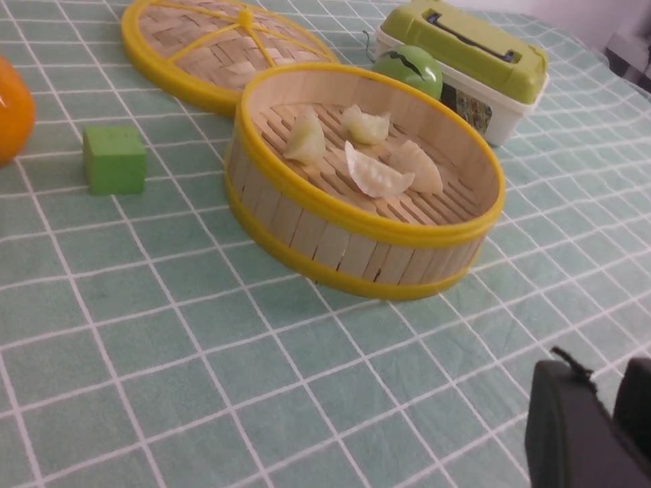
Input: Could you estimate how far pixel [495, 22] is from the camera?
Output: 1.163 metres
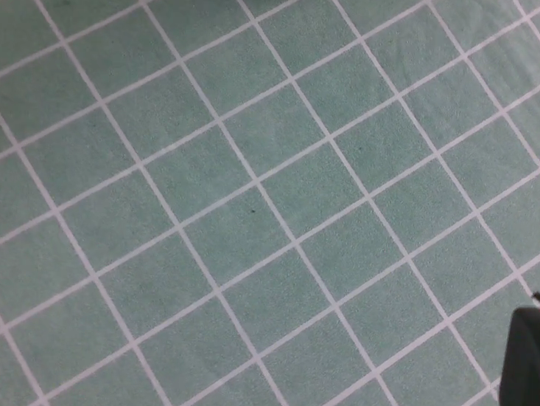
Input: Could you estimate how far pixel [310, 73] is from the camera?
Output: 0.383 metres
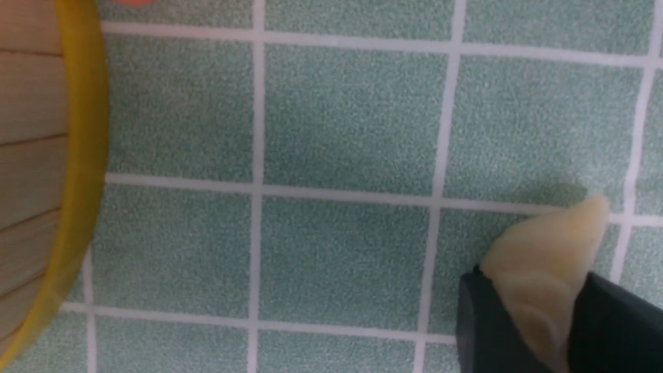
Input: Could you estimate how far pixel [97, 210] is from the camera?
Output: 0.132 metres
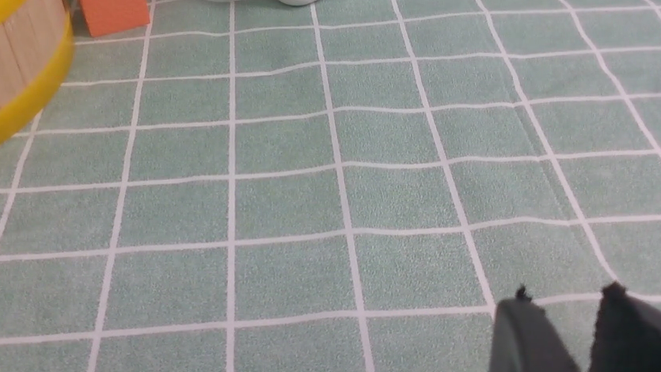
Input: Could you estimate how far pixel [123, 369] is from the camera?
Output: 0.249 metres
